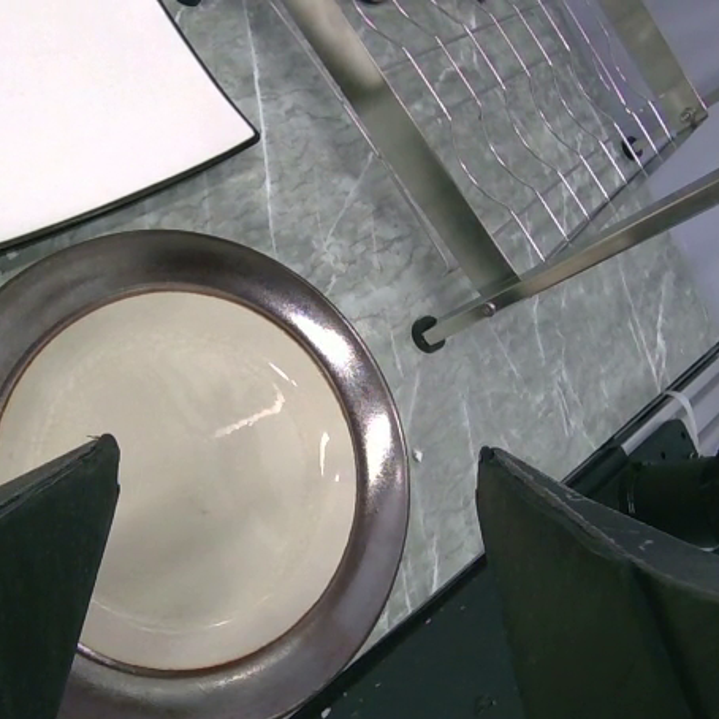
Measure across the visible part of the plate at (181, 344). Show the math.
True size ≈ 21.8 cm
Opposite edges: (22, 272), (322, 685)
Apparent size = √((322 - 22)² + (685 - 272)²) = 510 px
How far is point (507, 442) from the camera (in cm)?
42.0
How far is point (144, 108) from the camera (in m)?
0.32
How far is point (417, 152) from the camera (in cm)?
34.1
